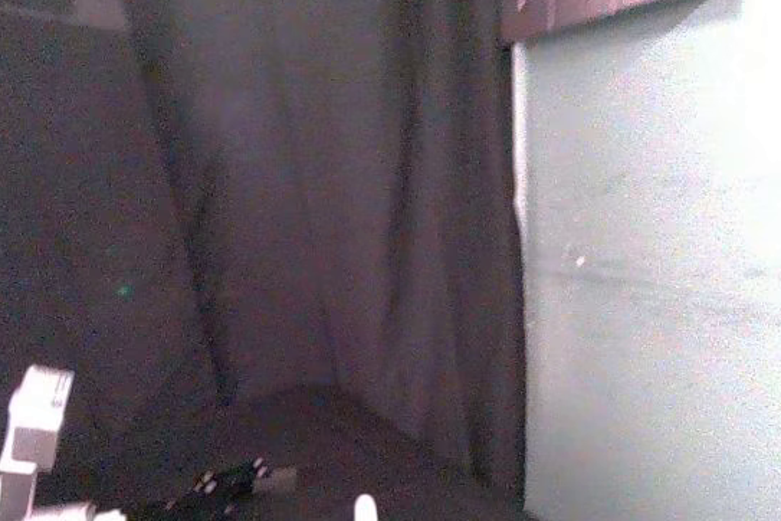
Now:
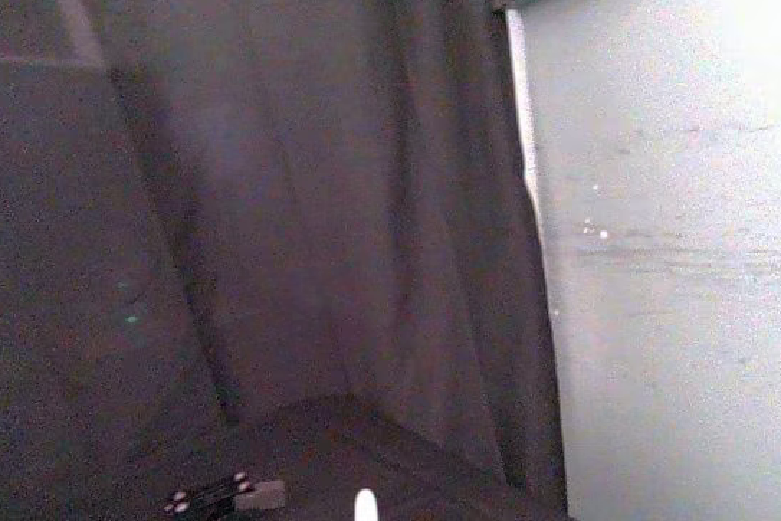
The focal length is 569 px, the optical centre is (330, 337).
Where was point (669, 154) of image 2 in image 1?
[646, 198]
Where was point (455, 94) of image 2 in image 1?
[460, 117]
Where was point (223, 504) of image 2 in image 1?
[244, 486]
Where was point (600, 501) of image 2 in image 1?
[554, 496]
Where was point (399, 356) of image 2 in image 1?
[385, 352]
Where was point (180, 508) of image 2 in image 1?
[208, 488]
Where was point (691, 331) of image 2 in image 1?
[648, 355]
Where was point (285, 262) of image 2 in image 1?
[289, 258]
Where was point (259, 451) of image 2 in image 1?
[254, 432]
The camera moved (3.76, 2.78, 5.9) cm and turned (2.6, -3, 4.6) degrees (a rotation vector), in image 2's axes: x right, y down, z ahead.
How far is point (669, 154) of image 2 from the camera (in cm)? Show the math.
Same point in image 1: (646, 198)
Lens distortion: small
Without the rotation = (646, 198) rotated by (-2.6, 3, -4.6) degrees = (671, 195)
Parallax in y = 195 − 154 = 41 px
Pixels from centre = 195 − 337 = -142 px
Depth = (focal length × move down − pixels from centre × move ahead) / parallax = (569 × 2.78 − (-142) × 5.9) / 41 = (1581.82 − (-837.8)) / 41 = 2419.62 / 41 = 59.0 cm
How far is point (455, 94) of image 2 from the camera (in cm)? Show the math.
Same point in image 1: (460, 117)
Lens distortion: small
Without the rotation = (460, 117) rotated by (-2.6, 3, -4.6) degrees = (472, 133)
Parallax in y = 133 − 94 = 39 px
Pixels from centre = 133 − 337 = -204 px
Depth = (focal length × move down − pixels from centre × move ahead) / parallax = (569 × 2.78 − (-204) × 5.9) / 39 = (1581.82 − (-1203.6)) / 39 = 2785.42 / 39 = 71.4 cm
